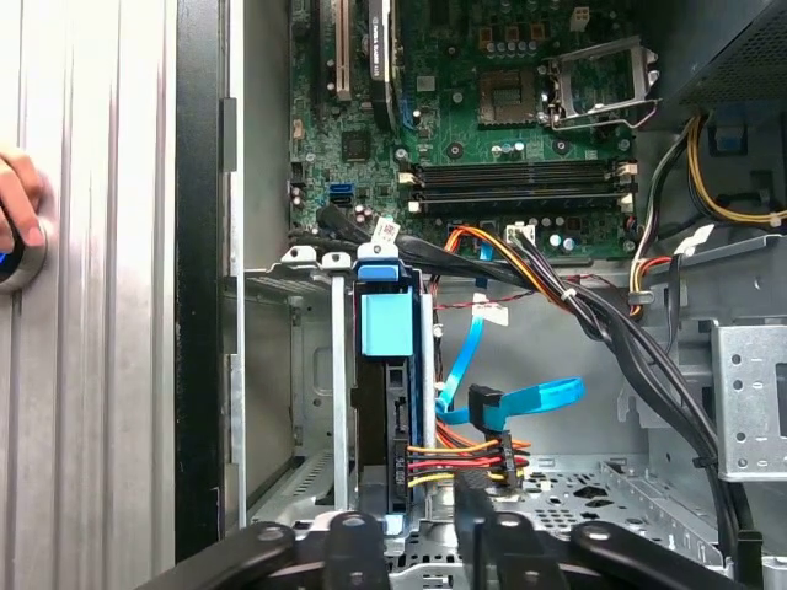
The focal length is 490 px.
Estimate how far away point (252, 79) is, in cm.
29.6
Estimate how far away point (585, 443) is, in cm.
35.5
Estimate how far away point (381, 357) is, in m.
0.211
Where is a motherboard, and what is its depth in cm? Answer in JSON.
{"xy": [440, 111], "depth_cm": 35.8}
